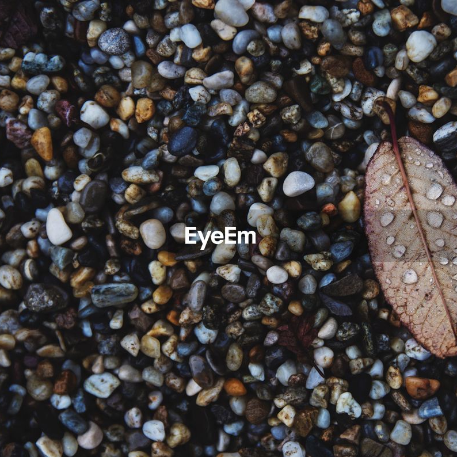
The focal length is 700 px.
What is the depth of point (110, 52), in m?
0.198
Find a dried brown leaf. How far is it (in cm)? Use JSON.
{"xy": [426, 247], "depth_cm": 18.5}
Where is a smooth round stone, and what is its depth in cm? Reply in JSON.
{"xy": [113, 294], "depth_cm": 19.5}
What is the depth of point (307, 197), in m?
0.194
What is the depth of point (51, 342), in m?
0.201
